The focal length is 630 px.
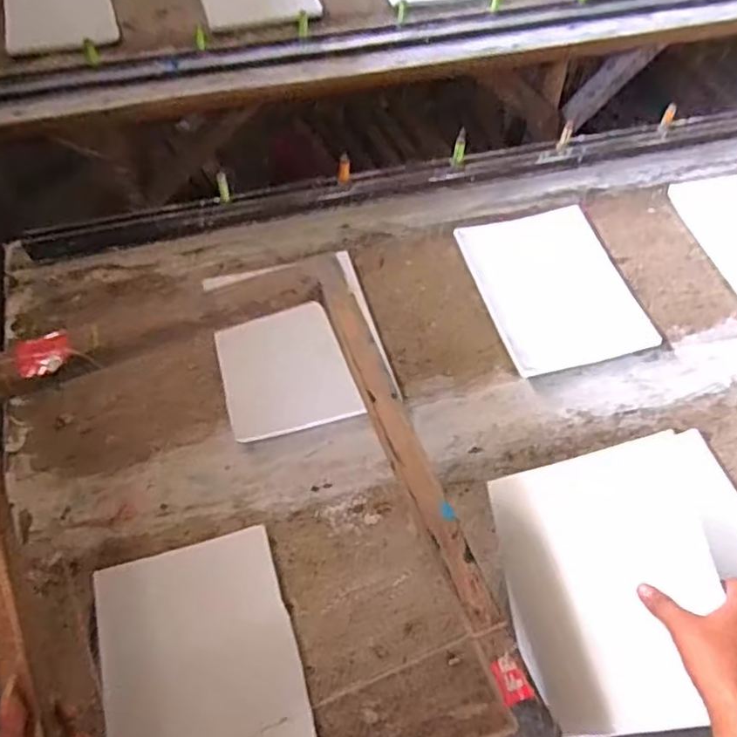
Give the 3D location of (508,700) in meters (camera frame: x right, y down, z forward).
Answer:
(0.115, 0.273, 0.497)

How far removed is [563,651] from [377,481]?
0.275m

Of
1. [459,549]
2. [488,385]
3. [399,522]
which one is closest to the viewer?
[459,549]

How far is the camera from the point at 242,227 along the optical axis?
0.960 metres

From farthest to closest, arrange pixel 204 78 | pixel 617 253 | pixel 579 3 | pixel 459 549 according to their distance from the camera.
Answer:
1. pixel 579 3
2. pixel 204 78
3. pixel 617 253
4. pixel 459 549

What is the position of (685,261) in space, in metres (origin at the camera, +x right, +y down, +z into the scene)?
(0.467, -0.154, 0.958)

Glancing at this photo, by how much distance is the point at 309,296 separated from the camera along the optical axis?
0.655 m

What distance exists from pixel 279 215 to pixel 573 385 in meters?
0.497

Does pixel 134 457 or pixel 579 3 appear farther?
pixel 579 3

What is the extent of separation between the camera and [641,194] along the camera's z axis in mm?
1042

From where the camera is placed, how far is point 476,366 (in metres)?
0.850

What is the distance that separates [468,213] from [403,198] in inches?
4.11

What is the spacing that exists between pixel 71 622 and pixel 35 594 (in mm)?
49

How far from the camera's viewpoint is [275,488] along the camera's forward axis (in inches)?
29.19

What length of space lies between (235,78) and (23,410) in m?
0.694

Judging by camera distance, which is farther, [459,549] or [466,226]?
[466,226]

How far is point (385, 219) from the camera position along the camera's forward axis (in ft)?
3.246

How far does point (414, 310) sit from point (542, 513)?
349 millimetres

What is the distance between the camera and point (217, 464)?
0.756 meters

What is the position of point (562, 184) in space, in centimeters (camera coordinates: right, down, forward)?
(31.1, -29.2, 105.3)

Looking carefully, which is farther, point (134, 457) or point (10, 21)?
point (10, 21)

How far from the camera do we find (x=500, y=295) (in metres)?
0.909

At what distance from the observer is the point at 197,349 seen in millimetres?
853
